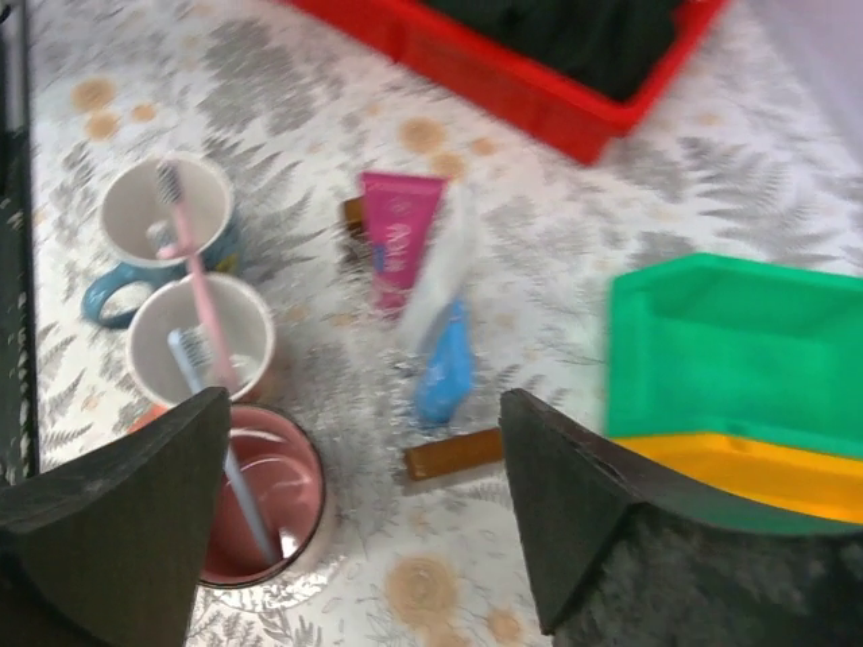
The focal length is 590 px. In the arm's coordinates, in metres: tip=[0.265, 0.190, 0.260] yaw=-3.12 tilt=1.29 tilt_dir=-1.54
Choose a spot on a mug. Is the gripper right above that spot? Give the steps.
Mug: pixel (132, 208)
Going straight down, the gripper lands at: (370, 516)
Error right in the image ≈ -0.154 m
Error up in the image ≈ 0.181 m
Image right, in the arm's axes = (cos(yaw), sin(yaw)) = (cos(-3.12), sin(-3.12)) = (-1.000, -0.022)
Image up, in the arm's axes = (-sin(yaw), cos(yaw)) = (0.022, -1.000)
Move = error right × image right + error up × image up = -0.154 × (-1.000, -0.022) + 0.181 × (0.022, -1.000) = (0.158, -0.178) m
New position = tip + move = (0.265, 0.190) + (0.158, -0.178) = (0.423, 0.012) m
Length of the move = √(0.158² + (-0.178)²) = 0.238 m
Lined up (within 0.02 m)? 0.238 ≥ 0.02, so no
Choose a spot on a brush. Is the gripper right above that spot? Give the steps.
Brush: pixel (177, 340)
Going straight down, the gripper lands at: (370, 516)
Error right in the image ≈ -0.110 m
Error up in the image ≈ 0.086 m
Image right, in the arm's axes = (cos(yaw), sin(yaw)) = (cos(-3.12), sin(-3.12)) = (-1.000, -0.022)
Image up, in the arm's axes = (-sin(yaw), cos(yaw)) = (0.022, -1.000)
Move = error right × image right + error up × image up = -0.110 × (-1.000, -0.022) + 0.086 × (0.022, -1.000) = (0.112, -0.084) m
New position = tip + move = (0.265, 0.190) + (0.112, -0.084) = (0.377, 0.106) m
Length of the move = √(0.112² + (-0.084)²) = 0.140 m
Lined up (within 0.02 m)? 0.140 ≥ 0.02, so no
